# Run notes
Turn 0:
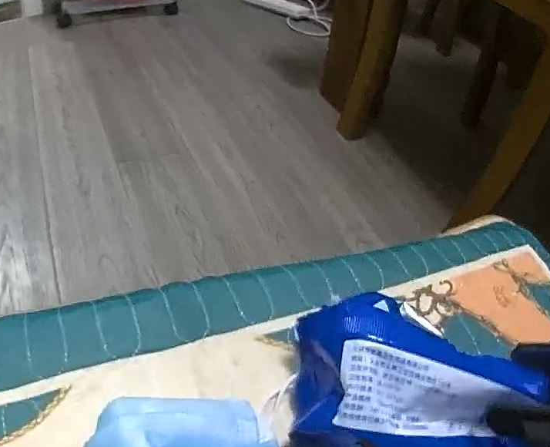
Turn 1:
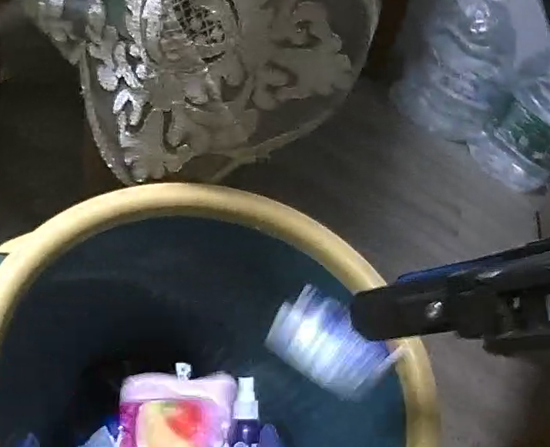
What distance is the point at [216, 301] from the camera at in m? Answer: 0.350
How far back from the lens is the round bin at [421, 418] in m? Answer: 0.247
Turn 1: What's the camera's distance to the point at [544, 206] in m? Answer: 1.182
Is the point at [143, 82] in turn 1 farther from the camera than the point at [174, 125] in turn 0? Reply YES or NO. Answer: NO
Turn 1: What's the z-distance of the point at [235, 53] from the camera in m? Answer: 0.235
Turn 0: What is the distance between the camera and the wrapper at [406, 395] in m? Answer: 0.184
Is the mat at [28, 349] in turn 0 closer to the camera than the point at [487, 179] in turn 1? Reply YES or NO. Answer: YES
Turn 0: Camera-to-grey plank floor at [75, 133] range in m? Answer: 0.761
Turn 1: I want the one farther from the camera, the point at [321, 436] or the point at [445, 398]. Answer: point at [445, 398]
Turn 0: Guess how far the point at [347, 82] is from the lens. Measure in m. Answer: 0.892
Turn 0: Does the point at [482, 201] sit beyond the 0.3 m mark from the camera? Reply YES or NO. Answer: YES
